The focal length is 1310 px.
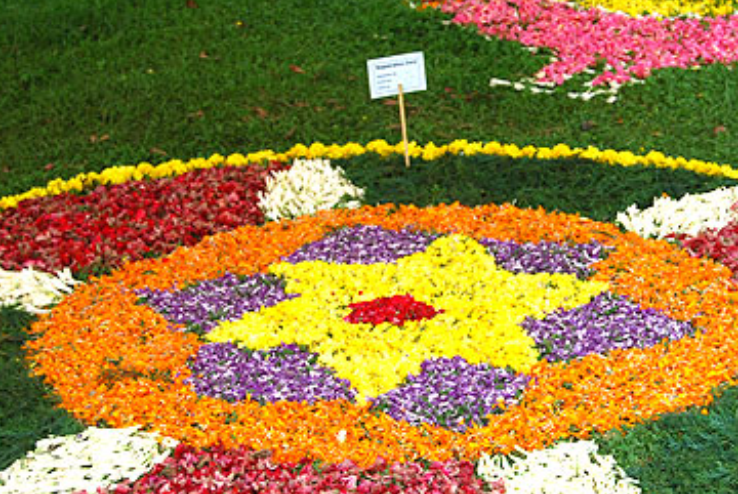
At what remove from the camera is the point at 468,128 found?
29.4 ft

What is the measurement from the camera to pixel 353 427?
537cm

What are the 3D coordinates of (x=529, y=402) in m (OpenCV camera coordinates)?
(0.68, 0.66, 5.51)

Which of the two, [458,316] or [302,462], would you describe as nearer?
[302,462]

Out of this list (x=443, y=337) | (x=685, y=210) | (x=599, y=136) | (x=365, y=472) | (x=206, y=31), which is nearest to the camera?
(x=365, y=472)

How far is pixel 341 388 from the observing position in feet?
18.5

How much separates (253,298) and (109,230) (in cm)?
130

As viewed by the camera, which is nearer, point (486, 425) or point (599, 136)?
point (486, 425)

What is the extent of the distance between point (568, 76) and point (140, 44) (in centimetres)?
348

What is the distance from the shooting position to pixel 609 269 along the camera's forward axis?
6.70 meters

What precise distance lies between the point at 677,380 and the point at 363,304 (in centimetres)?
154

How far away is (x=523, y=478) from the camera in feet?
16.4

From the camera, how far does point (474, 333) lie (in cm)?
603

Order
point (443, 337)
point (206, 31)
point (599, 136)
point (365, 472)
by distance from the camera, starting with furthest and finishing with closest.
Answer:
point (206, 31)
point (599, 136)
point (443, 337)
point (365, 472)

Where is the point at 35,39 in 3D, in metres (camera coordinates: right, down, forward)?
(-2.71, -1.68, 10.94)

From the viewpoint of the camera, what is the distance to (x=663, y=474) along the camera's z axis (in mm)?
4957

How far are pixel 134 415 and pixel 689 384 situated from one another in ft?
7.77

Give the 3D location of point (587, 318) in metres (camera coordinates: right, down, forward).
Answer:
(1.03, 0.34, 6.17)

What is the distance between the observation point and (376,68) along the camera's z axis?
7813 mm

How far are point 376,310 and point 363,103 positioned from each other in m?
3.56

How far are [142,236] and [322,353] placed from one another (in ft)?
6.19

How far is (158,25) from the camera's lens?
11.1 metres

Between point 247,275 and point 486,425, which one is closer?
point 486,425
